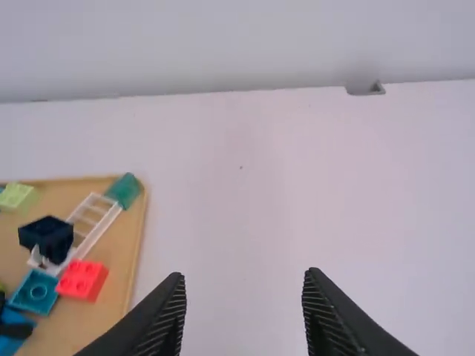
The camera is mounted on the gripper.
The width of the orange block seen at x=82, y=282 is 0.037 m.
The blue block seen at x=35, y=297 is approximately 0.032 m in width.
